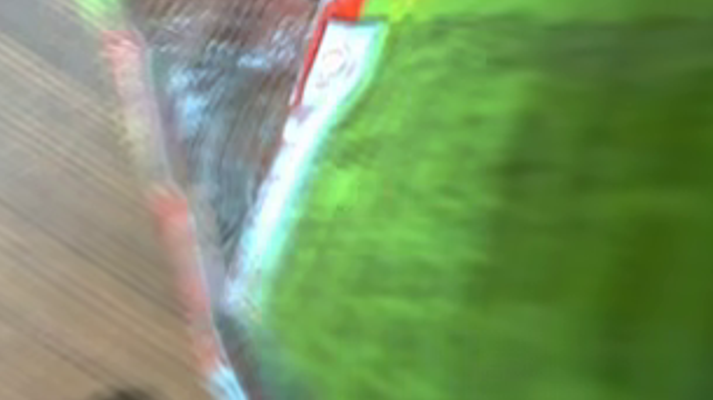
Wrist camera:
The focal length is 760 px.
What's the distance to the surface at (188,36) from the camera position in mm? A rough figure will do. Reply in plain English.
The surface at (188,36) has a depth from the camera of 144 mm.
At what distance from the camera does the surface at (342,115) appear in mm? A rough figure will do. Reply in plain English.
From the viewpoint of this photo, the surface at (342,115) is 144 mm away.
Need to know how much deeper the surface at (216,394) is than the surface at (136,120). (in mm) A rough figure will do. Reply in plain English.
The surface at (216,394) is farther from the camera than the surface at (136,120) by 41 mm.
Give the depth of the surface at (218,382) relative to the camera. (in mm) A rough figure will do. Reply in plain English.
The camera's distance to the surface at (218,382) comes out to 196 mm.
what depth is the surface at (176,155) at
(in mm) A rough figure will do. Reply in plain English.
The scene depth at the surface at (176,155) is 160 mm.
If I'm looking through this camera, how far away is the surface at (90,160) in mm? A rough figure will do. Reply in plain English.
The distance from the camera to the surface at (90,160) is 168 mm.
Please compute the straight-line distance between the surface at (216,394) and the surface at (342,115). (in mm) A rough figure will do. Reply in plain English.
Straight-line distance, the surface at (216,394) to the surface at (342,115): 93 mm.
